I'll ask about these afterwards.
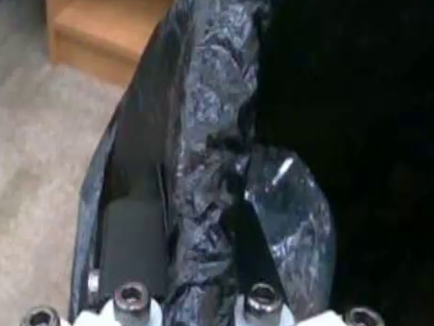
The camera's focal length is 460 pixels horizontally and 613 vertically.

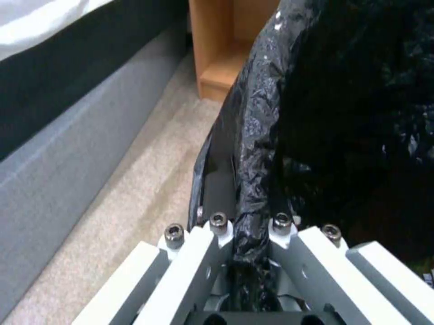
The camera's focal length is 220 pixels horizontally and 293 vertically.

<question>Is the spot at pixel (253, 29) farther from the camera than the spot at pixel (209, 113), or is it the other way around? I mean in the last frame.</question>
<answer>I think the spot at pixel (253, 29).</answer>
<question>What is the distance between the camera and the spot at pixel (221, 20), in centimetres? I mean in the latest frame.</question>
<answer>The spot at pixel (221, 20) sits about 82.6 centimeters away.</answer>
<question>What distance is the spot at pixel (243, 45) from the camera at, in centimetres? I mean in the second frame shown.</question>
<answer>89.9 centimeters or so.</answer>
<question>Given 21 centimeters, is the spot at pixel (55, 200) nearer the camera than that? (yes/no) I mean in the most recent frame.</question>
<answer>no</answer>
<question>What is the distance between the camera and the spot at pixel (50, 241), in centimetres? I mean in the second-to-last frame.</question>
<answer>The depth is 56.2 centimeters.</answer>
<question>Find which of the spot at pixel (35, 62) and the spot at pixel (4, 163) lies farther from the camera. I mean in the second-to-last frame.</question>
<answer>Looks like the spot at pixel (35, 62).</answer>
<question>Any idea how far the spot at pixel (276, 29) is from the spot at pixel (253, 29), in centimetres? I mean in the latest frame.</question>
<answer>It's about 88.5 centimeters.</answer>
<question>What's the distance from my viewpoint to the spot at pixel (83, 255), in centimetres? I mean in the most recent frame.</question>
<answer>It's about 49.3 centimeters away.</answer>
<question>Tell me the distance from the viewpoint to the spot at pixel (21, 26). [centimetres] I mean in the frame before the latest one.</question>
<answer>Depth: 84.0 centimeters.</answer>
